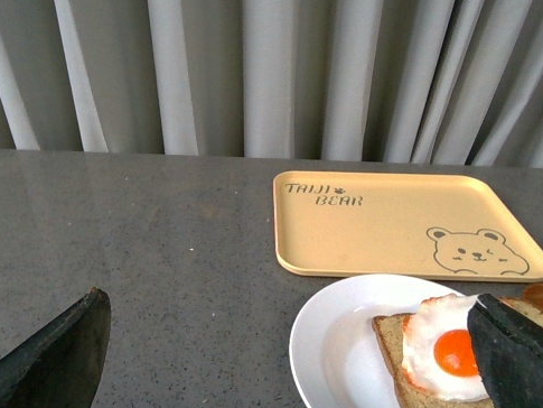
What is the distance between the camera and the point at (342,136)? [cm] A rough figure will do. Around 71 cm.
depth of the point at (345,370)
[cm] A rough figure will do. Looks like 38 cm.
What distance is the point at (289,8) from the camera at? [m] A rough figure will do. I'd estimate 0.59 m.
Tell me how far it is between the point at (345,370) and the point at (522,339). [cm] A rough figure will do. Roughly 32 cm.
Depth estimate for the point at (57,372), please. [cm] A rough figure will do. That's 7 cm.
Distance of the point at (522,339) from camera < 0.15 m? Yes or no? yes
